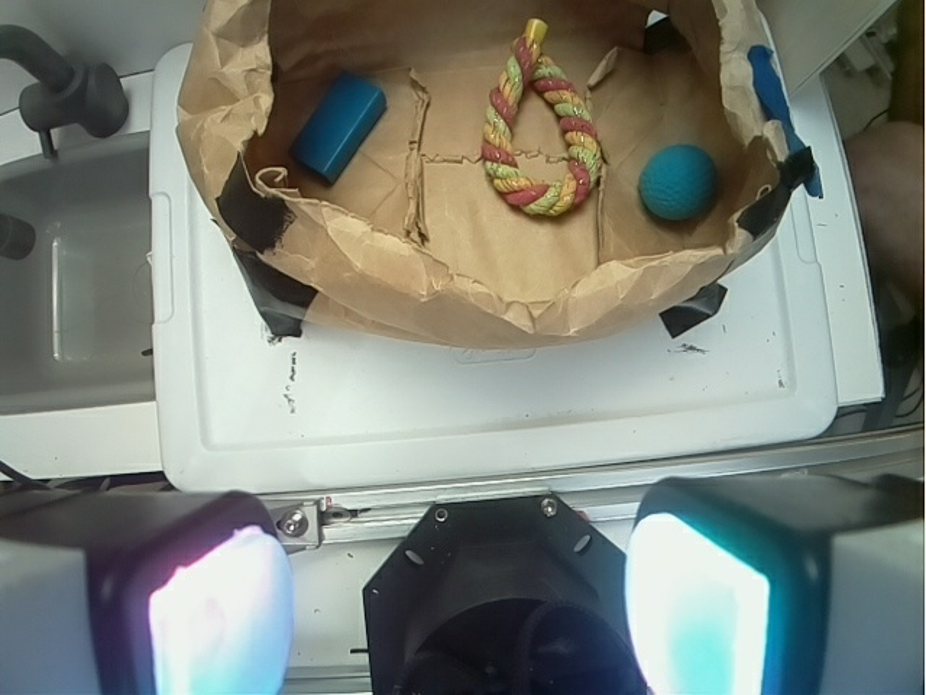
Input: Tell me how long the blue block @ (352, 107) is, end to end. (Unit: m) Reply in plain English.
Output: At full length, the blue block @ (352, 107) measures close to 0.063 m.
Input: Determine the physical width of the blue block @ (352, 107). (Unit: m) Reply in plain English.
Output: The width of the blue block @ (352, 107) is 0.034 m.
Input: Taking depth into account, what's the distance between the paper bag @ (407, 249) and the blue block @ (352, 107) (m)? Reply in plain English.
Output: The paper bag @ (407, 249) and the blue block @ (352, 107) sit about 0.169 m from each other.
